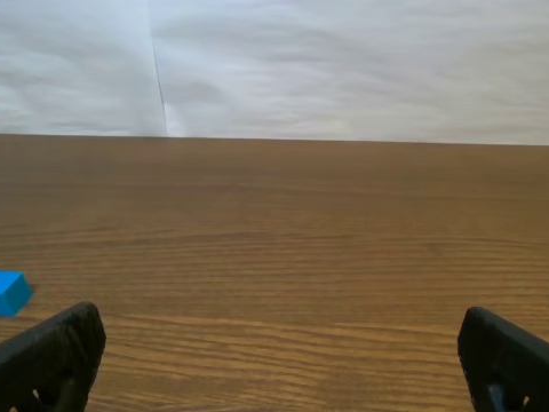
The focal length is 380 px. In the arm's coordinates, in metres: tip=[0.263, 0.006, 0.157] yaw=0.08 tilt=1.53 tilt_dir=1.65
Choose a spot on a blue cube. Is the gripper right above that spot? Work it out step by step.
Blue cube: at (1, 292)
Going straight down, the gripper lands: below the picture
Error right in the picture ≈ -0.232 m
Error up in the picture ≈ 0.154 m
Picture right, in the arm's axes = (cos(yaw), sin(yaw)) = (cos(0.08), sin(0.08)) = (0.997, 0.080)
Picture up, in the arm's axes = (-sin(yaw), cos(yaw)) = (-0.080, 0.997)
Move = error right × picture right + error up × picture up = -0.232 × (0.997, 0.080) + 0.154 × (-0.080, 0.997) = (-0.244, 0.135) m
Goal = tip + move = (0.263, 0.006) + (-0.244, 0.135) = (0.019, 0.141) m
Distance to move = √((-0.244)² + 0.135²) = 0.279 m
Lined up (within 0.02 m)? 0.279 ≥ 0.02, so no
